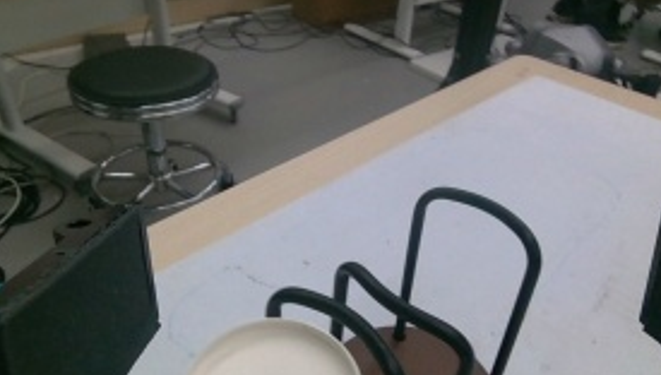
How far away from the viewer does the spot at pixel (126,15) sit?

Approx. 174 cm

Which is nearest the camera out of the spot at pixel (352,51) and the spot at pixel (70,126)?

The spot at pixel (70,126)

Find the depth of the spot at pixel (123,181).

Approx. 141 cm

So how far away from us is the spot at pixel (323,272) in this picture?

Approx. 39 cm

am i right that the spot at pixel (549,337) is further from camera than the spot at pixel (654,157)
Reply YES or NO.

NO

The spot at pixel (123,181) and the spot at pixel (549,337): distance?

Approx. 128 cm

